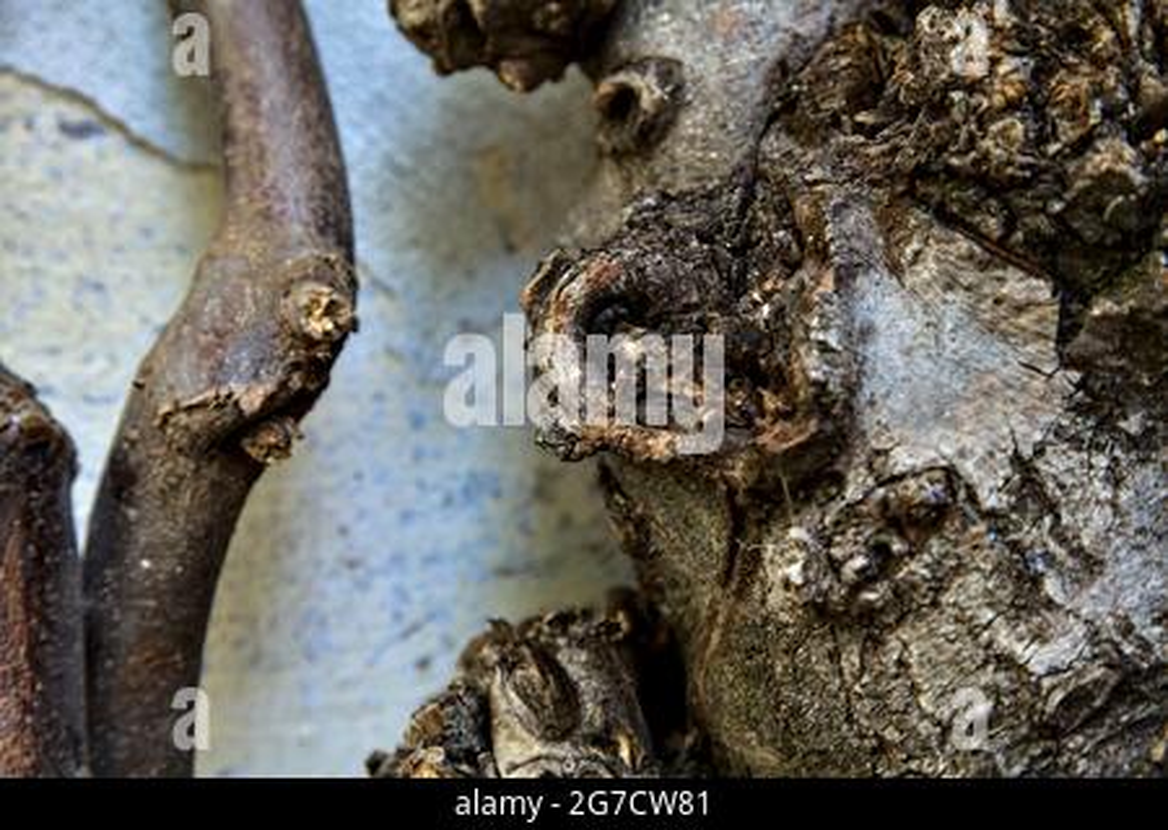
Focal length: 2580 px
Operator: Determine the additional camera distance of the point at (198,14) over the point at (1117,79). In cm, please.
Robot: 9.1 centimetres
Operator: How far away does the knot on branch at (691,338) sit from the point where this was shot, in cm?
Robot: 41.7 centimetres
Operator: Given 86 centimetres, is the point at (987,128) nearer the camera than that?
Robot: Yes
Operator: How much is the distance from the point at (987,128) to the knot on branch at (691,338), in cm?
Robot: 5.8 centimetres
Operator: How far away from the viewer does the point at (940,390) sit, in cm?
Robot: 41.5 centimetres
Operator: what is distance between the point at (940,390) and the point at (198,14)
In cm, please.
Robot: 17.4 centimetres
